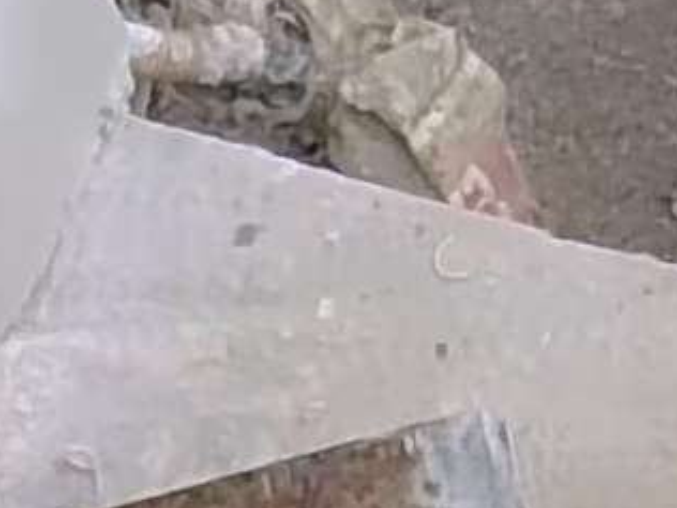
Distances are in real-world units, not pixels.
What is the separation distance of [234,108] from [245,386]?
0.23 meters

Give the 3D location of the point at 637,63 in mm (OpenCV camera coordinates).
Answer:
(139, -89, 659)

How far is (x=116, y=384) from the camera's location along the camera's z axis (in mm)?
401

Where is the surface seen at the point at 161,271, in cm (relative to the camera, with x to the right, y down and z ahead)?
(-4.9, 0.4, 40.8)

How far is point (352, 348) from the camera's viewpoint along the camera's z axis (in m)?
0.40

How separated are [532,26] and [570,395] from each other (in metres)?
0.31

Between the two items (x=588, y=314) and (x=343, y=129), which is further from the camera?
(x=343, y=129)

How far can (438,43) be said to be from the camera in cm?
57.3

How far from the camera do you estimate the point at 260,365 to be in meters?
0.40

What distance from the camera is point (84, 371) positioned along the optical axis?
1.318 ft

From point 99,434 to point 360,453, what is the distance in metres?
0.17

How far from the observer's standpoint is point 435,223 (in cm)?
40.6

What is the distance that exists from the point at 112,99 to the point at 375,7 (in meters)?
0.21

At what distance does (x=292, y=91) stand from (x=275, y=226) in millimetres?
200

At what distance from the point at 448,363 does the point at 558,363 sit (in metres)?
0.03

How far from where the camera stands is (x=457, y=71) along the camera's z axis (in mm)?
570

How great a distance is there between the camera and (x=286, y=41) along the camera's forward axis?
595mm

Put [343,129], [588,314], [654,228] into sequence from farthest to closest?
1. [654,228]
2. [343,129]
3. [588,314]

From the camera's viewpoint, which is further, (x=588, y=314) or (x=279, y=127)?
(x=279, y=127)

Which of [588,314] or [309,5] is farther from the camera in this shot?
[309,5]

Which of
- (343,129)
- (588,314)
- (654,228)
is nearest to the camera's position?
(588,314)

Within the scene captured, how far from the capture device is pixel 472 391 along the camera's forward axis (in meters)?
0.39

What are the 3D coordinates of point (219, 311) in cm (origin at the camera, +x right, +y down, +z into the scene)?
(-3.2, 1.6, 40.5)
